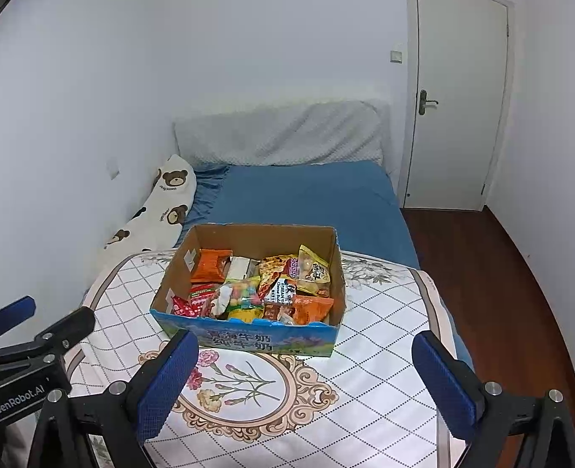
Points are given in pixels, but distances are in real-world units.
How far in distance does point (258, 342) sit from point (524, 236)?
2051 millimetres

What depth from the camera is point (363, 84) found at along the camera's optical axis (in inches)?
57.22

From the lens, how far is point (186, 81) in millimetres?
1485

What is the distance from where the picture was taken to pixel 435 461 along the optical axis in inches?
9.92

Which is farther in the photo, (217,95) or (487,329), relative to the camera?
(217,95)

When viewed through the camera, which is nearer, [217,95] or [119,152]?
[119,152]

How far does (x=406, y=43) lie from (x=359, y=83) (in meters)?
0.449

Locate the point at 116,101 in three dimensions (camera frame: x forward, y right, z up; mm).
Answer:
(1075, -949, 753)

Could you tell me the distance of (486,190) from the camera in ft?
5.833

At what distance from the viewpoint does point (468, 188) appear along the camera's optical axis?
1812 mm

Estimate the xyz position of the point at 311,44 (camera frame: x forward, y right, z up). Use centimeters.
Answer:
(132.2, 12.6, 119.6)

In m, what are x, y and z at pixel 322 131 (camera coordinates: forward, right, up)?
(1.626, 0.223, 0.681)

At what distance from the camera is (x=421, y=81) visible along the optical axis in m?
1.363

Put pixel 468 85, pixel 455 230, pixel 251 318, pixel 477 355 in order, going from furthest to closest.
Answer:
pixel 455 230 > pixel 468 85 > pixel 477 355 > pixel 251 318

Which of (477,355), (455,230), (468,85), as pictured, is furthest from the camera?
(455,230)

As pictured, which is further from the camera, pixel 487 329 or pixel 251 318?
pixel 487 329

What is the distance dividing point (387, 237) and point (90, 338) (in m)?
1.141

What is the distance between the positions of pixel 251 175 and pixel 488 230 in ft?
6.414

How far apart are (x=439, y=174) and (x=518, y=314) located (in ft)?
3.987

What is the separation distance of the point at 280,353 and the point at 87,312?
37.1 centimetres

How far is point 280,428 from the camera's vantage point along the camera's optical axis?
0.344 meters

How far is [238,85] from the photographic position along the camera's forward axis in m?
1.516

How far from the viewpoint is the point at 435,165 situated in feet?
5.711
